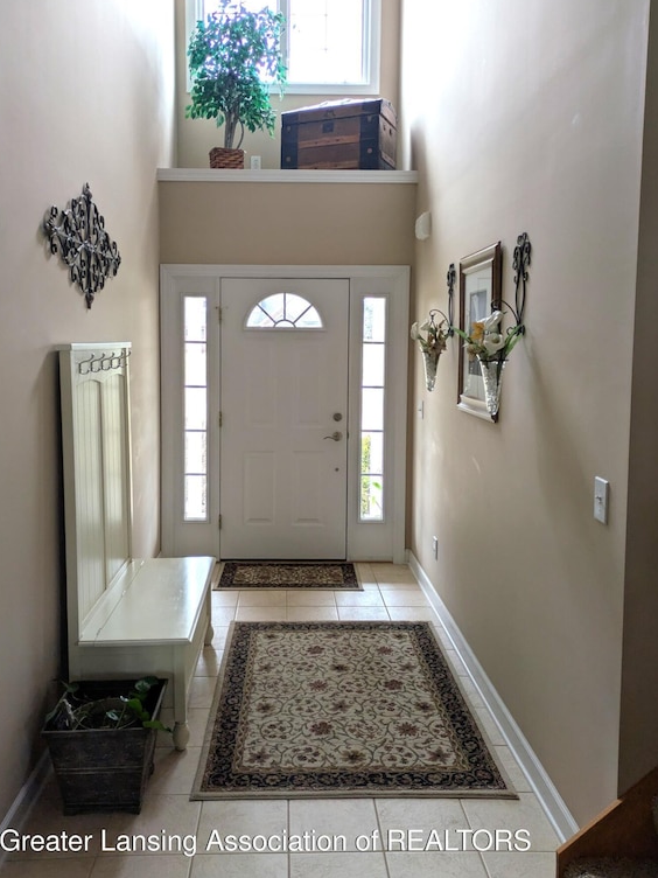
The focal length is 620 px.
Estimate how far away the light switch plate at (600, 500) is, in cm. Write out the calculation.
Opposite edges: (602, 477), (600, 524)
True size ≈ 12.4 cm
Size in the image = sqrt((602 - 600)^2 + (524 - 477)^2) = 47 px
Depth = focal length * true size / size in the image = 620 * 12.4 / 47 = 163.6 cm
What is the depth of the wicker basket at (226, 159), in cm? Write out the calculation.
Opposite edges: (208, 158), (244, 158)
True size ≈ 23.9 cm
Size in the image = 244 - 208 = 36 px
Depth = focal length * true size / size in the image = 620 * 23.9 / 36 = 411.6 cm
